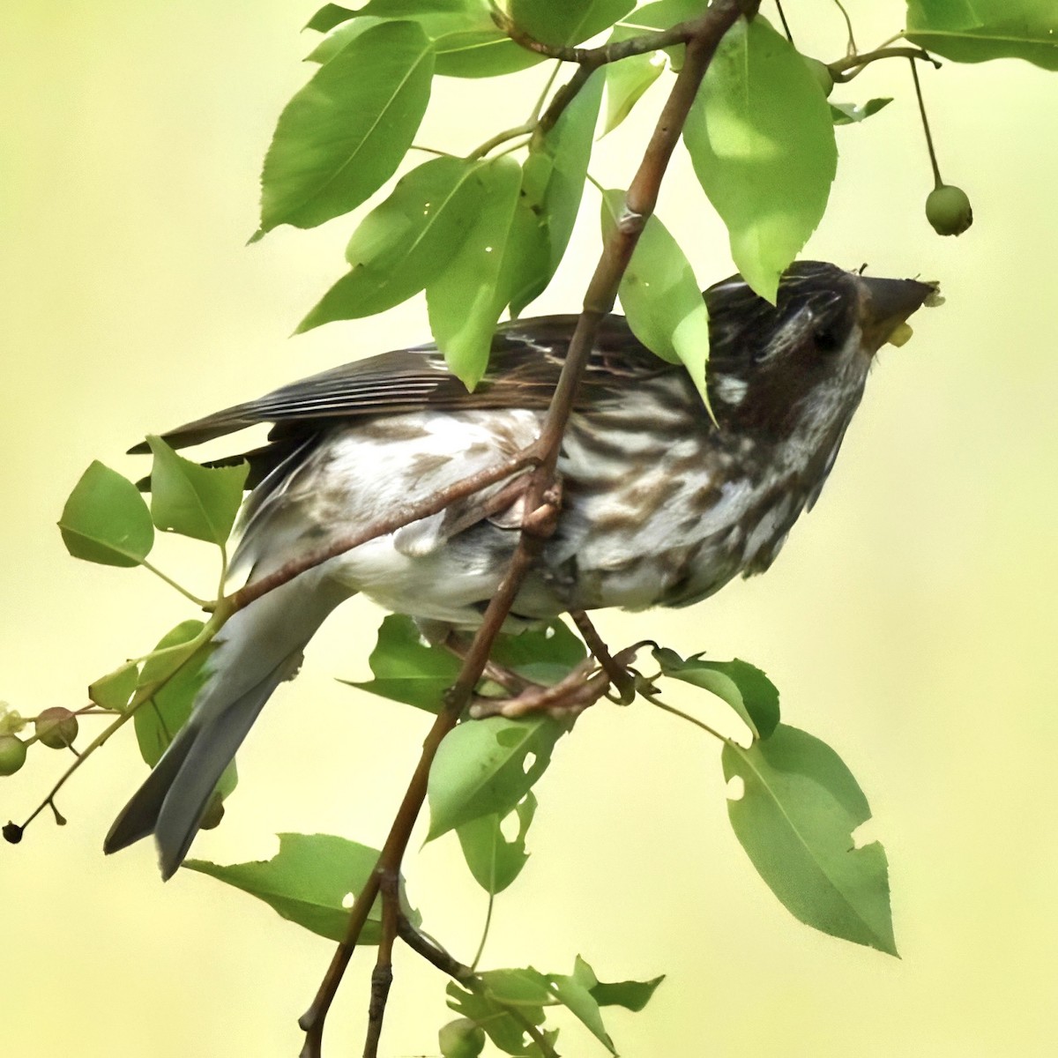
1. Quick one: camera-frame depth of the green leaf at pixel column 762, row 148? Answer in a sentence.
The green leaf at pixel column 762, row 148 appears at a camera distance of 25.8 centimeters.
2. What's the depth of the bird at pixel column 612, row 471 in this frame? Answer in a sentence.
The distance from the camera to the bird at pixel column 612, row 471 comes out to 32.9 centimeters.
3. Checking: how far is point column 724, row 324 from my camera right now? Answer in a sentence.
Looking through the camera, point column 724, row 324 is about 33.8 centimeters away.
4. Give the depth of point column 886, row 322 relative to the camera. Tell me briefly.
Point column 886, row 322 is at a depth of 33.1 centimeters.
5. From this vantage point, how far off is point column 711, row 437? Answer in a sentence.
The estimated depth of point column 711, row 437 from the camera is 33.1 centimeters.
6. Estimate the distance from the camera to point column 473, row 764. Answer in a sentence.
The distance from the camera to point column 473, row 764 is 29.3 centimeters.
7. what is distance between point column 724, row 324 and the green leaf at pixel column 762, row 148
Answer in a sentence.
A straight line from point column 724, row 324 to the green leaf at pixel column 762, row 148 would be 8.1 centimeters long.
